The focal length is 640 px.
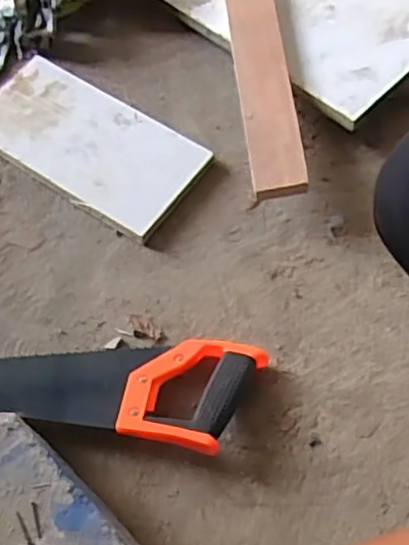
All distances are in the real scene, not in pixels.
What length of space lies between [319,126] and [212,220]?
0.531 feet

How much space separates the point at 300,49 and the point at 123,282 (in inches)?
13.29

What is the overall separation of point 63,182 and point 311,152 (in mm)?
284

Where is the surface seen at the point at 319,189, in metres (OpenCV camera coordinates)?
(0.129, -0.085, 0.758)

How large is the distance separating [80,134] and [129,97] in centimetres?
8.5

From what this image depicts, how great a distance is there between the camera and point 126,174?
76.3cm

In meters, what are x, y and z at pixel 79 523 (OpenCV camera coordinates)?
(-0.106, 0.210, 0.508)

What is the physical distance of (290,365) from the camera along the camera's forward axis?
653mm

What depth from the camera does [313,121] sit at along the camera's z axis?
0.788 m

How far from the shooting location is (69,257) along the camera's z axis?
0.734 m

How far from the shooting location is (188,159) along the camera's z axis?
775mm

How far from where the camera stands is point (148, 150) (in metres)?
0.779

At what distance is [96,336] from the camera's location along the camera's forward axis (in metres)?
0.684

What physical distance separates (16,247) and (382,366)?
1.382ft

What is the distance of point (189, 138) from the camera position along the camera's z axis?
78.9 cm

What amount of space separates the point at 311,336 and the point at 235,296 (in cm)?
9.1

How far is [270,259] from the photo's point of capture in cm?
71.6

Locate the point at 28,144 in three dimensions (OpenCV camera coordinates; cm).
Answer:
(-20.4, -14.0, 79.6)
